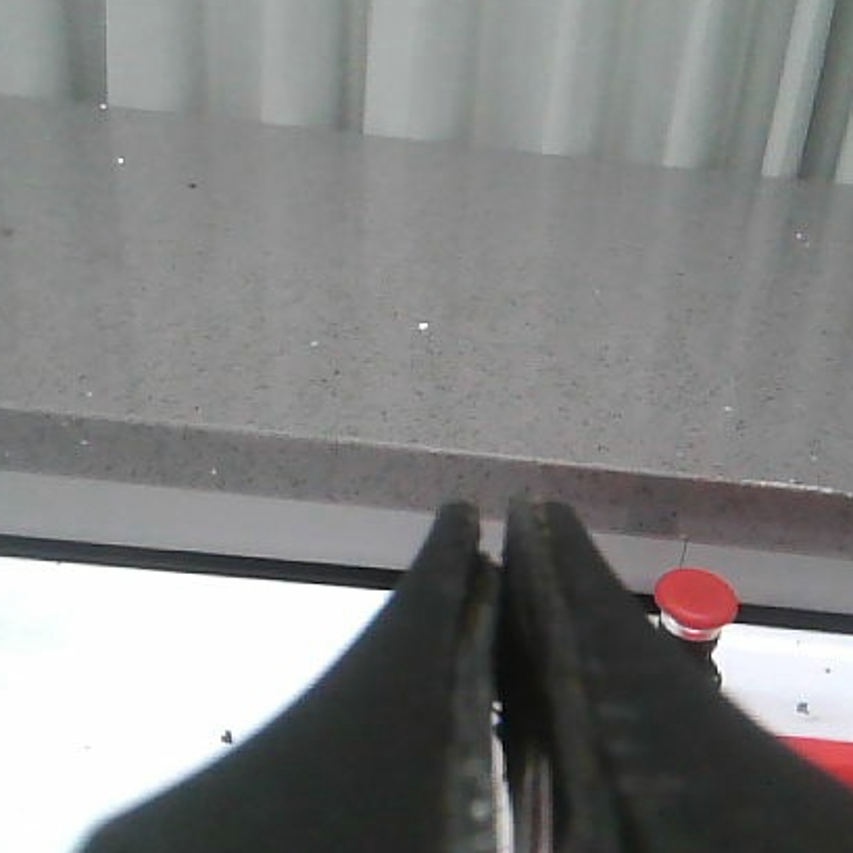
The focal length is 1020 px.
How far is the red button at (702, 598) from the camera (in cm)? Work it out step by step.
Physical span ≈ 3.8 cm
Edge pixels: (655, 598), (737, 598)
Span in pixels = 737 − 655 = 82 px
Depth = focal length × physical span ÷ span in pixels = 1020 × 3.8 ÷ 82 = 47.3 cm
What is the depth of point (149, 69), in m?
1.057
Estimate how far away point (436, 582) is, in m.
0.100
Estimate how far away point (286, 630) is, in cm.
54.0
